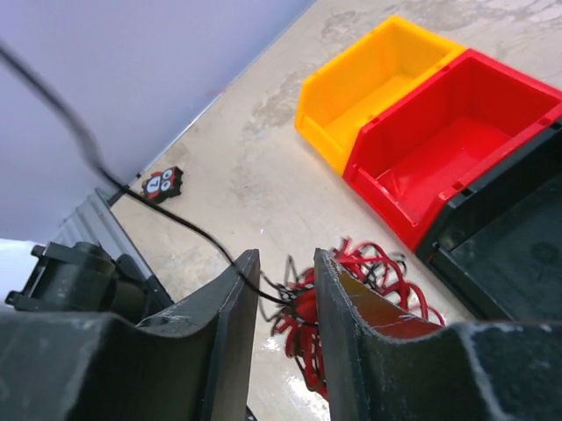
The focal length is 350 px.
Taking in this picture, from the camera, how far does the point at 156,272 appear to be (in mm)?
480

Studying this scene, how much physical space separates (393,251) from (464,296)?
90 millimetres

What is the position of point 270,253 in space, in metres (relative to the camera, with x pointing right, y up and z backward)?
(-0.021, -0.046, -0.420)

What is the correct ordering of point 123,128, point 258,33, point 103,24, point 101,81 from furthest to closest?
point 258,33, point 123,128, point 101,81, point 103,24

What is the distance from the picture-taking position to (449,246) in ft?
1.053

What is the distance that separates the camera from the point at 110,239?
1.806 feet

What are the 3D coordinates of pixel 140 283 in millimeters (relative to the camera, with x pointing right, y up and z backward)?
(-196, -90, -454)

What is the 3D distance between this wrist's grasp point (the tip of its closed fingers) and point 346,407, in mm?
80

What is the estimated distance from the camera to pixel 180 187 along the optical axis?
54.8 cm

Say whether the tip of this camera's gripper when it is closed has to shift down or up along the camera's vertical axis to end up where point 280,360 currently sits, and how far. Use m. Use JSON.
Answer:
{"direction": "down", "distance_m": 0.130}

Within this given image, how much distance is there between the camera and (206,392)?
0.064m

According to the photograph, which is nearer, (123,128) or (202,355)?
(202,355)

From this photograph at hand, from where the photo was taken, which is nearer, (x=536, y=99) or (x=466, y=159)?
(x=536, y=99)

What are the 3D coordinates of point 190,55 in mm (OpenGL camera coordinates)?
(-176, 292, -624)

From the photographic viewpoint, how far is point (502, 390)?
29 mm

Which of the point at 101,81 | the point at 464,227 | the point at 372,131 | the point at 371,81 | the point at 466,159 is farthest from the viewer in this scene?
the point at 101,81

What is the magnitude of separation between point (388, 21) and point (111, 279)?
0.444 m

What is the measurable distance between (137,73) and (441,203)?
0.535m

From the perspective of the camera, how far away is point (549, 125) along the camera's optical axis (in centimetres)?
27.7

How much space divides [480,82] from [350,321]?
14.48 inches

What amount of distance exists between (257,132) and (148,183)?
0.195 m

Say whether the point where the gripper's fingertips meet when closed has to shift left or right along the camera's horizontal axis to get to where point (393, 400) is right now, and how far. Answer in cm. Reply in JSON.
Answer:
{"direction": "right", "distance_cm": 1.7}

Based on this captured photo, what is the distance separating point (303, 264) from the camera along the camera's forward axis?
0.395m

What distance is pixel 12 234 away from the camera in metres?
0.577

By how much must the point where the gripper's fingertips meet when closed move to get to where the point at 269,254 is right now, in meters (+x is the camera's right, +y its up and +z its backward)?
(-0.021, -0.029, -0.271)

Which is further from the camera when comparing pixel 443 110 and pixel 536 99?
pixel 443 110

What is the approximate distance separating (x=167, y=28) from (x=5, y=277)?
18.13 inches
